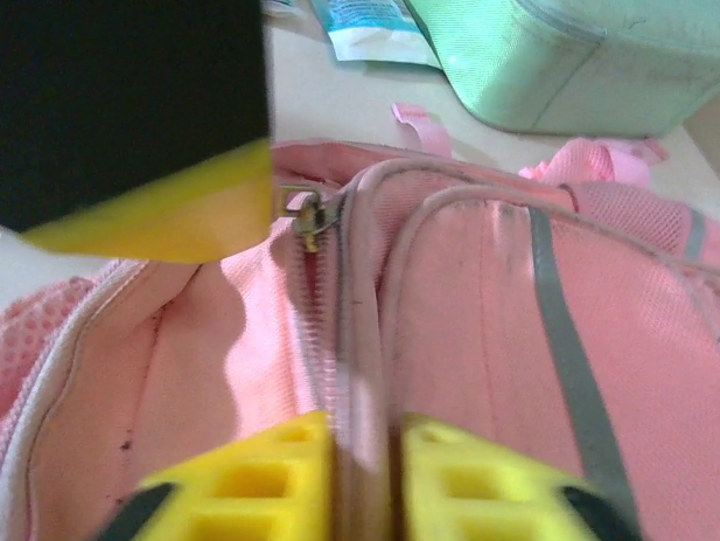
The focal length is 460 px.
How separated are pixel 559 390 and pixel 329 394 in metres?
0.072

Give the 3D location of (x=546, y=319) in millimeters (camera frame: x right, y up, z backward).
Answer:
(55, -15, -135)

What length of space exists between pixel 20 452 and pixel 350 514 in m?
0.072

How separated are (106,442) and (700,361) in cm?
18.7

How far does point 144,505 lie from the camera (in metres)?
0.059

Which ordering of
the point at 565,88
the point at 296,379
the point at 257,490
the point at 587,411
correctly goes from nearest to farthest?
the point at 257,490, the point at 296,379, the point at 587,411, the point at 565,88

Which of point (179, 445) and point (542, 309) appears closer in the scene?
point (179, 445)

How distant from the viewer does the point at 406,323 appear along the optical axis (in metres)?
0.109

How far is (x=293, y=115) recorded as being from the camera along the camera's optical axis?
27.9 centimetres

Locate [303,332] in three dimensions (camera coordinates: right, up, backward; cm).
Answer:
(-1.2, -1.3, -9.5)

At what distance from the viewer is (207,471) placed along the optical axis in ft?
0.221

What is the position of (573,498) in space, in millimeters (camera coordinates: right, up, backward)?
(29, -30, -61)

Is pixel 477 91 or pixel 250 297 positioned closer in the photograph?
pixel 250 297

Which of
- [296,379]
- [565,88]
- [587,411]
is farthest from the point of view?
[565,88]

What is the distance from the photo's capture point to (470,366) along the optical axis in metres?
0.115

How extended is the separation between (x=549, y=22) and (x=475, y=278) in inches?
9.06

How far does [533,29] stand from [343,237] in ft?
0.839

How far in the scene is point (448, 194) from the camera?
5.40 inches

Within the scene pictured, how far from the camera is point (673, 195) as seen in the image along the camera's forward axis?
0.384 metres

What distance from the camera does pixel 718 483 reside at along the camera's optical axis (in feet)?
0.441

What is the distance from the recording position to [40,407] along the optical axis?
0.098 metres

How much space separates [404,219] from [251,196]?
6.7cm

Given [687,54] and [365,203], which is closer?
[365,203]
